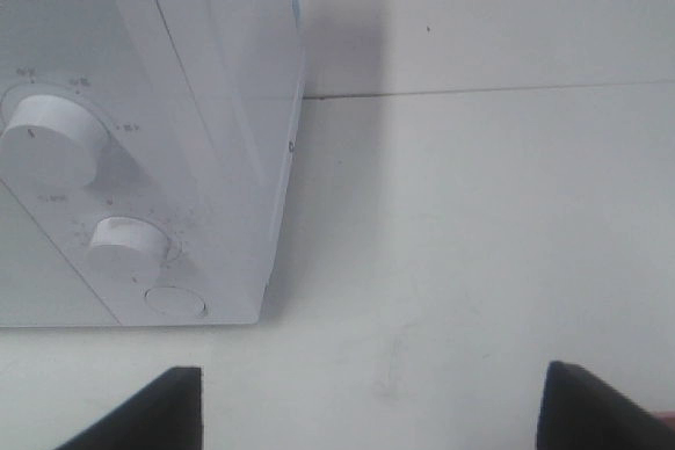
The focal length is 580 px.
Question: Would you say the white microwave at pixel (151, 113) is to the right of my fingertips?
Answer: No.

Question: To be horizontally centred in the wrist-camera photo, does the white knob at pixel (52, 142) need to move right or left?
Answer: Right.

